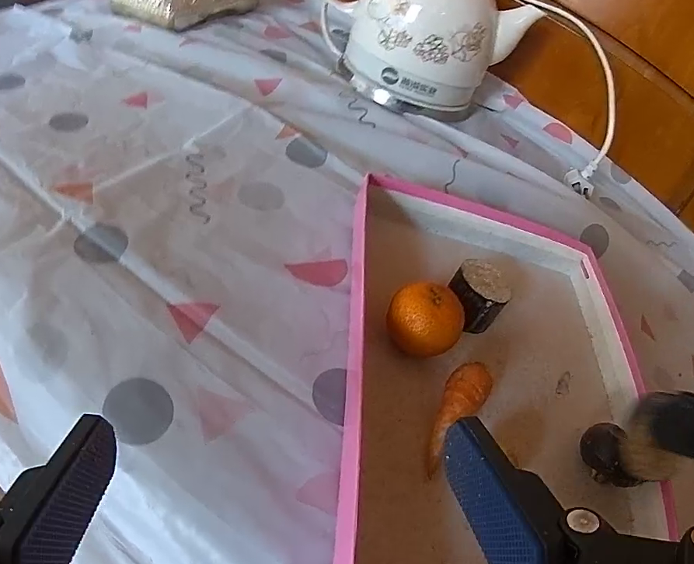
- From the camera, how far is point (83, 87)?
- 0.344 m, roughly.
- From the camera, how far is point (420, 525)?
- 0.189 m, roughly.
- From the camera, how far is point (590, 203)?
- 0.399 m, roughly.
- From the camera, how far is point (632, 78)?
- 0.458 m, roughly.
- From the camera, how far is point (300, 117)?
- 0.382 m, roughly.
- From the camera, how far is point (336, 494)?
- 0.190 m, roughly.
